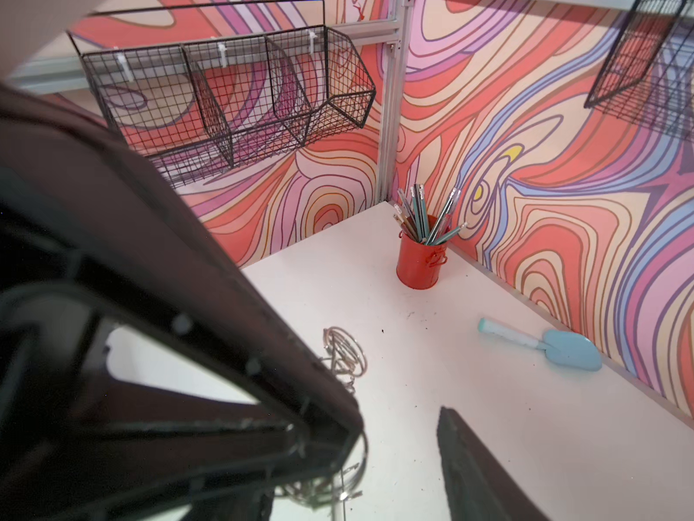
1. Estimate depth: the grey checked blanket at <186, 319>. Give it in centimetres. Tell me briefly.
I don't see any grey checked blanket in this image.
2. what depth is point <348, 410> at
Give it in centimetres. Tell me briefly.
Relative to the camera, point <348, 410> sits at a depth of 6.5cm.
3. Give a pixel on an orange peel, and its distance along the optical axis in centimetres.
I don't see the orange peel anywhere in the frame.
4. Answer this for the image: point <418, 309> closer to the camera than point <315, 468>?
No.
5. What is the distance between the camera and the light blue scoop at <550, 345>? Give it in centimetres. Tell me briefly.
The range from the camera to the light blue scoop at <550, 345> is 50.6cm.
